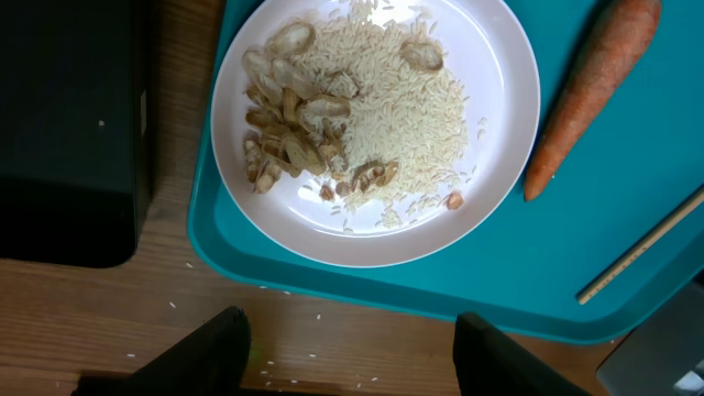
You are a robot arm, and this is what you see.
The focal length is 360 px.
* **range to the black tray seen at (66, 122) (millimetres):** 202
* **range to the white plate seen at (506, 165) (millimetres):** 229
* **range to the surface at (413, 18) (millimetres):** 185
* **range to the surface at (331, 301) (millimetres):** 304
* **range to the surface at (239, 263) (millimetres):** 262
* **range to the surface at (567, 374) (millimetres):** 406
